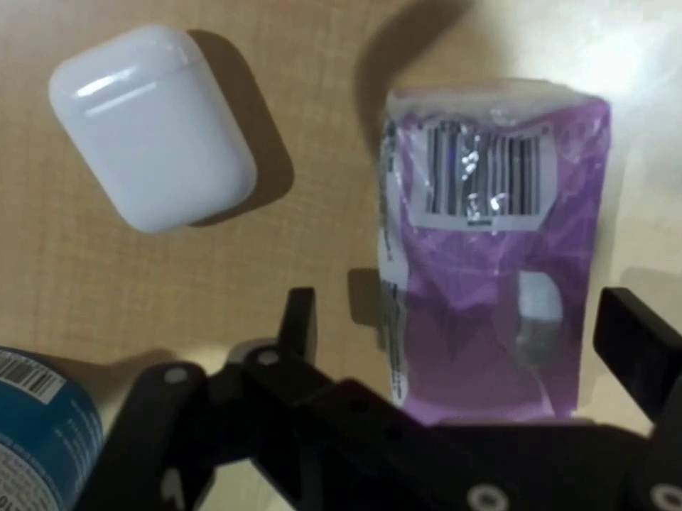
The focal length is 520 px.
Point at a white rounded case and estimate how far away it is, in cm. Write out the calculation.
Location: (153, 131)
Edges: (87, 164), (224, 98)
Size in the image = sqrt((224 - 87)^2 + (164 - 98)^2) = 152 px
Physical size: about 4.3 cm
Distance from the camera = focal length * physical size / size in the image = 520 * 4.3 / 152 = 14.7 cm
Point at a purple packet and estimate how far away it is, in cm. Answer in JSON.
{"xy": [473, 255], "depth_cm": 15.3}
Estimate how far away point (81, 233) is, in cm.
17.8
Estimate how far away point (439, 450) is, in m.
0.079
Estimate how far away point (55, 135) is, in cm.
16.5
